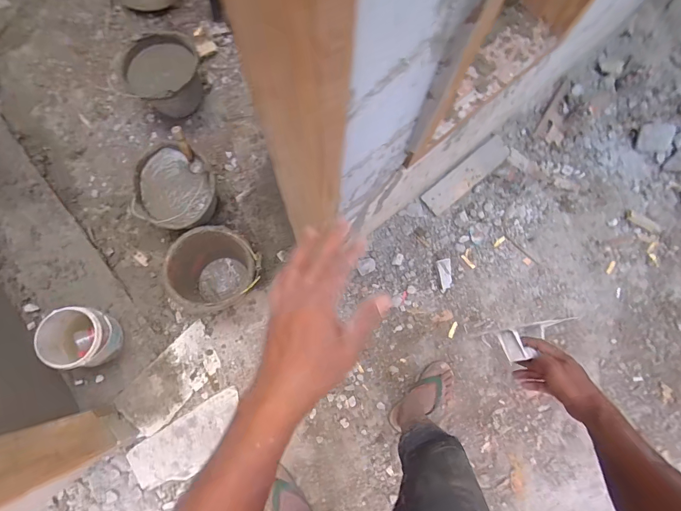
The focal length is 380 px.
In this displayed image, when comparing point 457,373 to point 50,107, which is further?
point 50,107

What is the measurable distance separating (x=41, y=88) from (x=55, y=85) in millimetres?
52

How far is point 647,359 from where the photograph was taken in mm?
1292

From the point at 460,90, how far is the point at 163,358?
3.826ft

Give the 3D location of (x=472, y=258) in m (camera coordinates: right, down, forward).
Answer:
(0.460, 0.013, 1.347)

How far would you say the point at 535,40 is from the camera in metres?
0.868

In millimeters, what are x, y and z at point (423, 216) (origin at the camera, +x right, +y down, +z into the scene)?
(291, -136, 1362)

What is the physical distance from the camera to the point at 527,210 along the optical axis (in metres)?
1.389

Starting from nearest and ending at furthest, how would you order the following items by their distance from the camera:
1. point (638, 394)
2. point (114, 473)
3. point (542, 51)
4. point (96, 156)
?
point (542, 51) < point (114, 473) < point (638, 394) < point (96, 156)

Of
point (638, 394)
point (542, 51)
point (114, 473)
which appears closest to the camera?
point (542, 51)

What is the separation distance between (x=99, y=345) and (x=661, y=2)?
2.259 meters

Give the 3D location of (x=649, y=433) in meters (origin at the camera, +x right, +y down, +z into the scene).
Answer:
(1.007, 0.584, 1.274)

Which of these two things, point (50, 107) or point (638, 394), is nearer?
point (638, 394)

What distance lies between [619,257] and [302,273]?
143.5 cm

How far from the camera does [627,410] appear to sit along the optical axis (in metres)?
1.283

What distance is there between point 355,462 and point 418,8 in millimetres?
1229

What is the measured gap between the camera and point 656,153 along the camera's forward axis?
4.680ft

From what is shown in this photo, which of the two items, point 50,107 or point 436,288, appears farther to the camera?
point 50,107

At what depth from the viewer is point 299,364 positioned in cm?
31.1

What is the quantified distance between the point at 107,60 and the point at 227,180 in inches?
30.91

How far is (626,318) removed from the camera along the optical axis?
4.300 feet

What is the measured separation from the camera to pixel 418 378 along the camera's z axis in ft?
4.116

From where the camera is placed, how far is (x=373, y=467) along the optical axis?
47.46 inches
